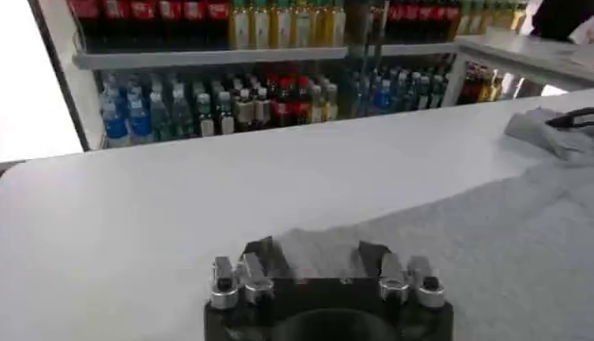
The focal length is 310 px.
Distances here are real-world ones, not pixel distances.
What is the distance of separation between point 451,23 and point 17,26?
1767mm

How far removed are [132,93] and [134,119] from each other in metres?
0.084

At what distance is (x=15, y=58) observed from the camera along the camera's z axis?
4.399 ft

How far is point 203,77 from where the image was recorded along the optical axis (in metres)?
1.086

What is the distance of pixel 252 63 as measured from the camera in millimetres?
1117

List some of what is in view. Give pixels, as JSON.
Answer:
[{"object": "shirt", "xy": [488, 242]}]

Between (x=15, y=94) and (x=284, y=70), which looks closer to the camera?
(x=284, y=70)

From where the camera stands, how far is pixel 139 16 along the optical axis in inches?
35.11

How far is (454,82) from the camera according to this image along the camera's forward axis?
1.268 m

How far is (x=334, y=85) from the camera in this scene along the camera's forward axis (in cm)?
127.4

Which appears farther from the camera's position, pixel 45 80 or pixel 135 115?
pixel 45 80

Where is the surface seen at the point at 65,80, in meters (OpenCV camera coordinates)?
(-0.628, -0.243, 0.850)

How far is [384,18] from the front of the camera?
1079 millimetres

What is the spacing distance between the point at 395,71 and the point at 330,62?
297 millimetres

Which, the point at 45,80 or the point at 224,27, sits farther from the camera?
the point at 45,80

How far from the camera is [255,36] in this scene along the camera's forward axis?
1.034m

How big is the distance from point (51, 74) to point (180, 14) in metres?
0.903

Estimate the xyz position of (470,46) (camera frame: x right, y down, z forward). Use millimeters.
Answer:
(649, -463, 1163)
